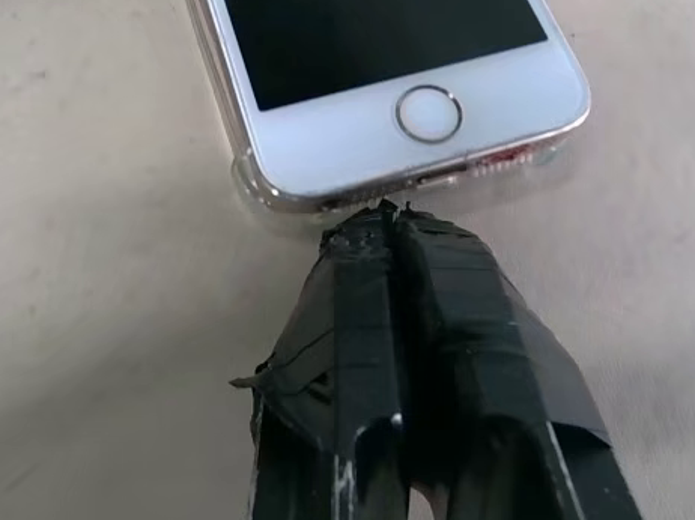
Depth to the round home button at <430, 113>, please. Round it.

10 centimeters

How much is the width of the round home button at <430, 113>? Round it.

1 centimeter

